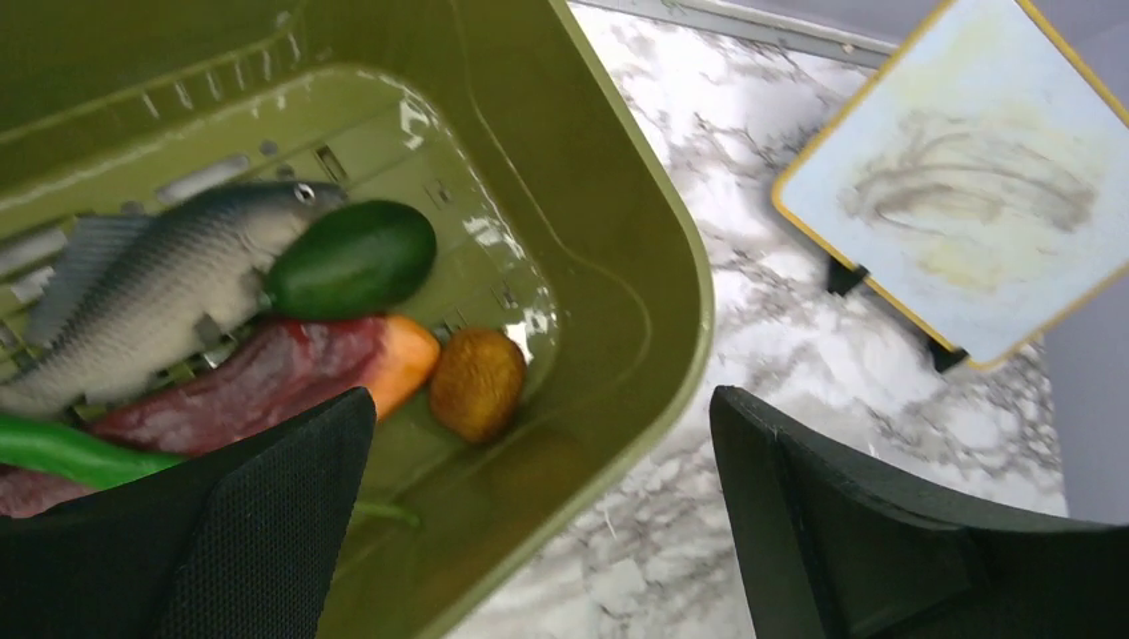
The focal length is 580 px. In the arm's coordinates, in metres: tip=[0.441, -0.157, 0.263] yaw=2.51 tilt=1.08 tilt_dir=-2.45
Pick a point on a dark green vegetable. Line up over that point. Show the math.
Dark green vegetable: at (354, 266)
Where the gripper would land: (403, 409)
Offset right in the picture ≈ -0.036 m
Offset up in the picture ≈ 0.069 m
Picture right, in the arm's axes = (cos(yaw), sin(yaw)) = (cos(2.51), sin(2.51)) = (-0.807, 0.590)
Picture up, in the arm's axes = (-sin(yaw), cos(yaw)) = (-0.590, -0.807)
Move = offset right * picture right + offset up * picture up = -0.036 * (-0.807, 0.590) + 0.069 * (-0.590, -0.807) = (-0.012, -0.077) m
New position = tip + move = (0.441, -0.157) + (-0.012, -0.077) = (0.429, -0.234) m
Distance to move = sqrt((-0.012)^2 + (-0.077)^2) = 0.078 m
Already lined up (within 0.02 m)? 0.078 >= 0.02, so no
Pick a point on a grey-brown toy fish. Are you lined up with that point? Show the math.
Grey-brown toy fish: at (155, 286)
Where the gripper would land: (403, 409)
Offset right in the picture ≈ -0.122 m
Offset up in the picture ≈ 0.055 m
Picture right, in the arm's axes = (cos(yaw), sin(yaw)) = (cos(2.51), sin(2.51)) = (-0.807, 0.590)
Picture up, in the arm's axes = (-sin(yaw), cos(yaw)) = (-0.590, -0.807)
Move = offset right * picture right + offset up * picture up = -0.122 * (-0.807, 0.590) + 0.055 * (-0.590, -0.807) = (0.066, -0.116) m
New position = tip + move = (0.441, -0.157) + (0.066, -0.116) = (0.507, -0.273) m
Distance to move = sqrt(0.066^2 + (-0.116)^2) = 0.133 m
Lined up (within 0.02 m)? 0.133 >= 0.02, so no
